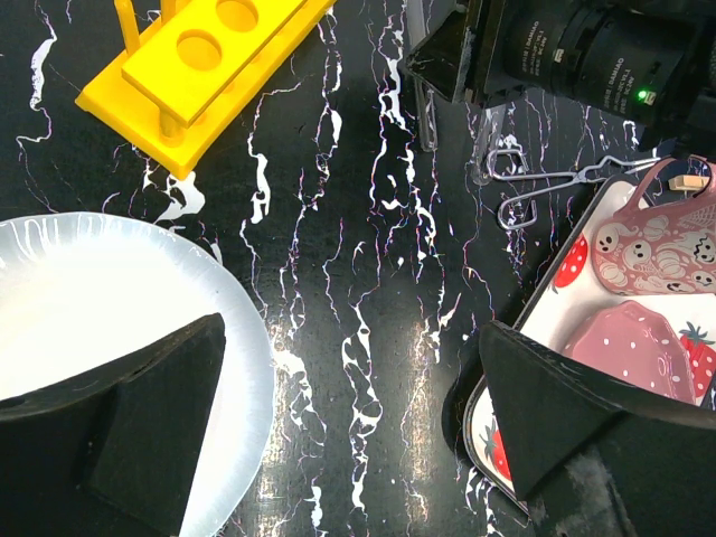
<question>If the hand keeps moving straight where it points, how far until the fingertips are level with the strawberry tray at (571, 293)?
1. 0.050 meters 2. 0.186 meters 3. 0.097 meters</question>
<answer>2.</answer>
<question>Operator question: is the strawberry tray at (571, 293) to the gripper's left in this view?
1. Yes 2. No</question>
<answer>2.</answer>
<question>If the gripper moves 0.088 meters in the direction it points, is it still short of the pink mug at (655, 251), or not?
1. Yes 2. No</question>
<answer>1.</answer>
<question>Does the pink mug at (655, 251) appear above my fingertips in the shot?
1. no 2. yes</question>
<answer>2.</answer>
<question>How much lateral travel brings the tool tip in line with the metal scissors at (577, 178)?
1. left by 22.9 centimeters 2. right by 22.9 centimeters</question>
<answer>2.</answer>
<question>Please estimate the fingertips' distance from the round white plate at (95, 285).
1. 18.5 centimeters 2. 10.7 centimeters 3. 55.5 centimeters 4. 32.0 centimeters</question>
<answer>1.</answer>
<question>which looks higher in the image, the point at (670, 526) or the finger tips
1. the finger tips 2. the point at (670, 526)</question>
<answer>1.</answer>
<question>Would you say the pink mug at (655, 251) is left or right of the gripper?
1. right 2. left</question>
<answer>1.</answer>
